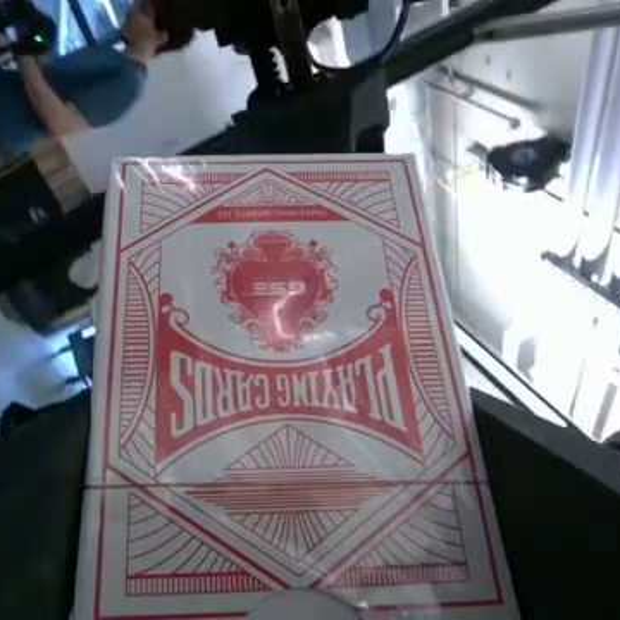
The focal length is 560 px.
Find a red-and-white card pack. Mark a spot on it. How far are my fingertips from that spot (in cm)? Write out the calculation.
Where the fingertips would meet: at (286, 412), depth ≈ 11.0 cm
Red-and-white card pack: at (274, 369), depth ≈ 9.6 cm
Forward = object depth - fingertip depth = 9.6 - 11.0 = -1.4 cm
Right of the fingertips ≈ -0.3 cm
Down from the fingertips ≈ -1.0 cm
Total distance = √(forward² + right² + down²) = √((-1.4)² + (-0.3)² + (-1.0)²) = 1.7 cm
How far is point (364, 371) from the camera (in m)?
0.097
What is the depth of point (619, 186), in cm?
207.1
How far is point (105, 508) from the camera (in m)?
0.085
